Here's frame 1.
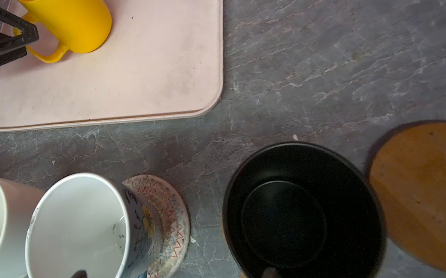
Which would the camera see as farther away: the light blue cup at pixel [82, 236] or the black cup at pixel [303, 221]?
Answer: The black cup
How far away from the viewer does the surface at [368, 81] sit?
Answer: Roughly 273 mm
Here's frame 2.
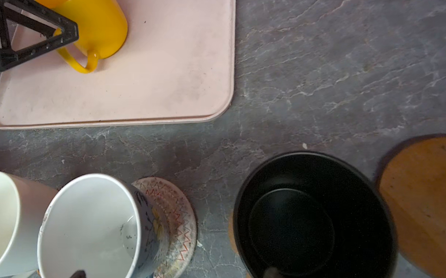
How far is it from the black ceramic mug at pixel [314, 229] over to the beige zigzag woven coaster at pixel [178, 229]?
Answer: Roughly 124 mm
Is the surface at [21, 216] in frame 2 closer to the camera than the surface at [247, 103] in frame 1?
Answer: Yes
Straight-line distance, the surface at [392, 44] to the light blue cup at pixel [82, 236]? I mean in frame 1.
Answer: Roughly 337 mm
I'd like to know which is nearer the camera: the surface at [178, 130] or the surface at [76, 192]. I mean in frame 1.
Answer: The surface at [76, 192]
